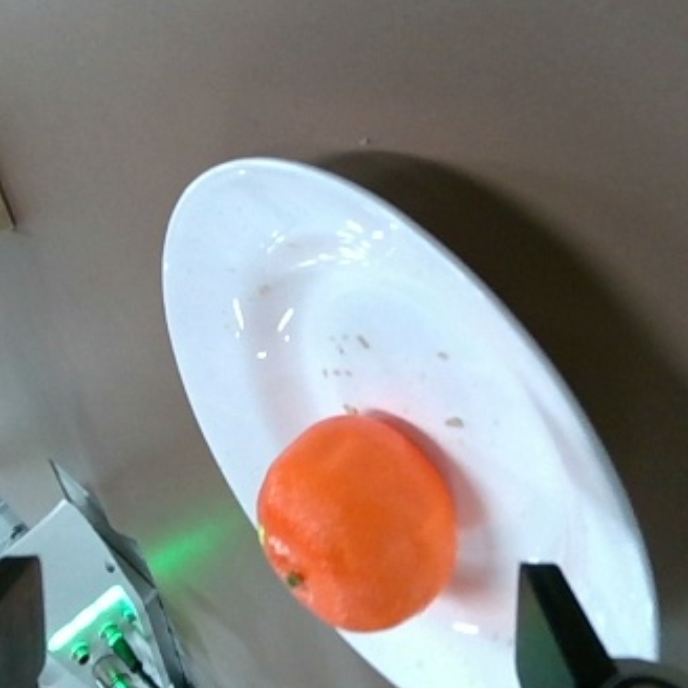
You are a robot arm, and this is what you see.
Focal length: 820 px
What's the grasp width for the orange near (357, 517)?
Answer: Approx. 6.9 cm.
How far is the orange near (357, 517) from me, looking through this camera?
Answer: Approx. 25.9 cm.
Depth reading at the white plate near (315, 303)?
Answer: Approx. 29.1 cm.
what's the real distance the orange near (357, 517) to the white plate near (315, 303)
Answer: Approx. 7.6 cm.
